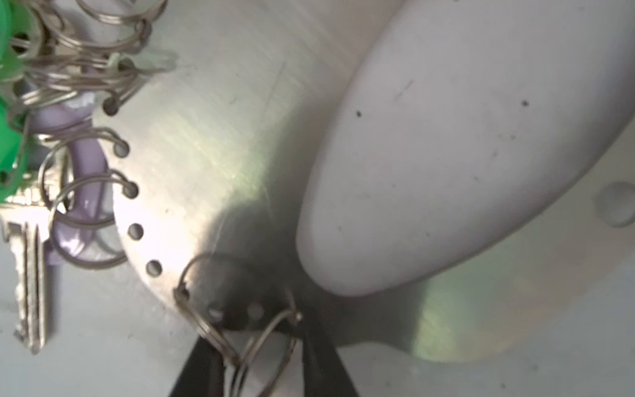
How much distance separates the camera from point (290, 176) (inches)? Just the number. 4.0
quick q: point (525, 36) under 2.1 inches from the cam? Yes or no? no
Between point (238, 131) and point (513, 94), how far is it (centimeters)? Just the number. 6.6
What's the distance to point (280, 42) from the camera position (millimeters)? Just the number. 94
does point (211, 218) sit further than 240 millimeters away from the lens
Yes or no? no
